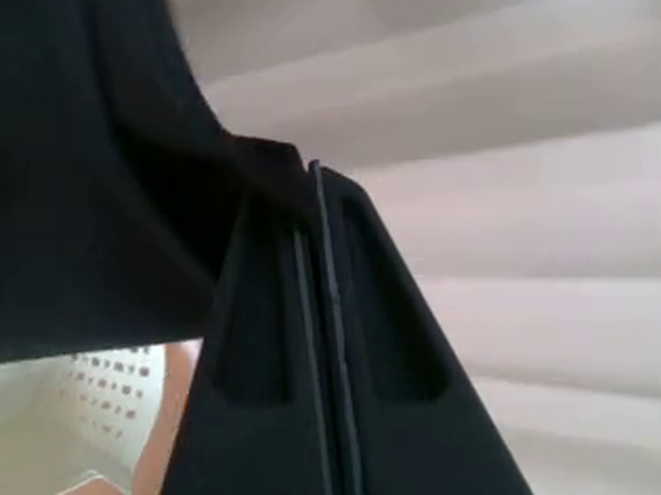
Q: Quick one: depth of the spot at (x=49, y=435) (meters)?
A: Close to 1.086 meters.
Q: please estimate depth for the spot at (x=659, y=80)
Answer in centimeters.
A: Maybe 65.9 centimeters.
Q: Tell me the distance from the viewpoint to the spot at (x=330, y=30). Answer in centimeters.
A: Looks like 83.5 centimeters.
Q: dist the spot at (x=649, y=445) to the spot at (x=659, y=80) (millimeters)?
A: Just about 508 millimeters.
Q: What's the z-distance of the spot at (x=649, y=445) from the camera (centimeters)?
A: I'd say 93.8 centimeters.
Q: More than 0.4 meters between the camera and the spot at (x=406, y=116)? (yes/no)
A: Yes.
